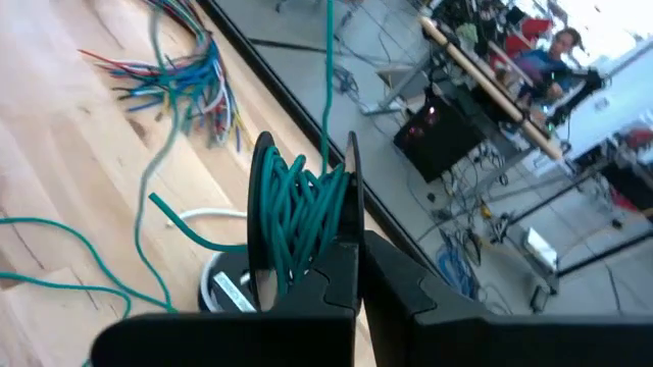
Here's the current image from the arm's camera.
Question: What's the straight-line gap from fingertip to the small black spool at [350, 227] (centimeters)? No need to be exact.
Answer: About 1 cm from the small black spool at [350, 227].

